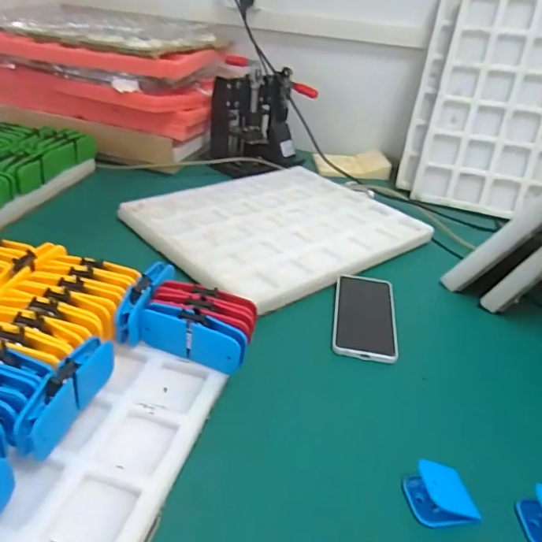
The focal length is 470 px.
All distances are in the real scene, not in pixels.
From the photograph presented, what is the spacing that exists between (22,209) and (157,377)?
18.28 inches

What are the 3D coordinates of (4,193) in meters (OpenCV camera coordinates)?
(-0.419, -0.122, 0.739)

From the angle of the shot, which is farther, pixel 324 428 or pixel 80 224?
pixel 80 224

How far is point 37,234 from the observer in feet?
2.31

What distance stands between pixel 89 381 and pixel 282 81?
0.82 meters

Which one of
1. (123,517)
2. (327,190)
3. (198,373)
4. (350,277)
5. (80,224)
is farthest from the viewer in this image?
(327,190)

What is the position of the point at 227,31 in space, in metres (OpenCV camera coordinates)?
(-0.101, -0.555, 1.092)

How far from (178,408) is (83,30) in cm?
84.6

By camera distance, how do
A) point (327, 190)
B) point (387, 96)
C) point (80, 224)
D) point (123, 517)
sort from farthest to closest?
point (387, 96), point (327, 190), point (80, 224), point (123, 517)

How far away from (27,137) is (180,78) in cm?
31.7

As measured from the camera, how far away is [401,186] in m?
1.06

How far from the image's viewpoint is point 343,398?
532 mm

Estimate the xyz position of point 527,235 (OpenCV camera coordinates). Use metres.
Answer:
(0.336, -0.047, 0.616)

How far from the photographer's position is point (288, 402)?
524 mm

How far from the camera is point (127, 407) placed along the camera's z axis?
44.0 cm

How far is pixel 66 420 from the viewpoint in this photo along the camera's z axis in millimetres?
402

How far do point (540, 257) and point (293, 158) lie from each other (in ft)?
2.04

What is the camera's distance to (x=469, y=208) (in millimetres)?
989

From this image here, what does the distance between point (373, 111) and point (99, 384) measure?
0.95 m

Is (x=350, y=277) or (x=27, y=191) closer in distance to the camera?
(x=350, y=277)

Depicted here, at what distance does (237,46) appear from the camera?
1104mm

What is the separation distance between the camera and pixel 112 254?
0.69m
